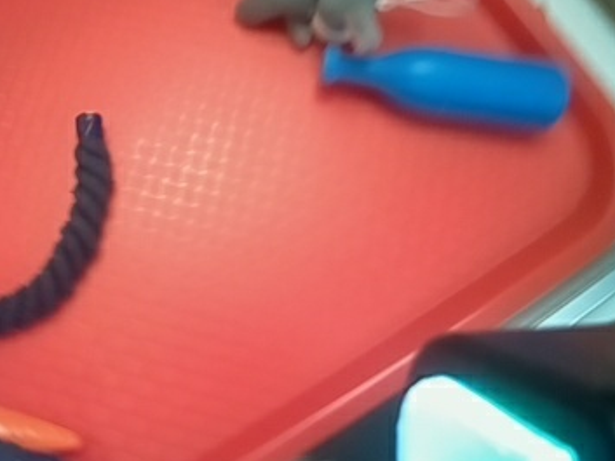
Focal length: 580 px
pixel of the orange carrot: (13, 427)
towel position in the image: Not in view.
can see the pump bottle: No.
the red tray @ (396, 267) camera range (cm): 27.4
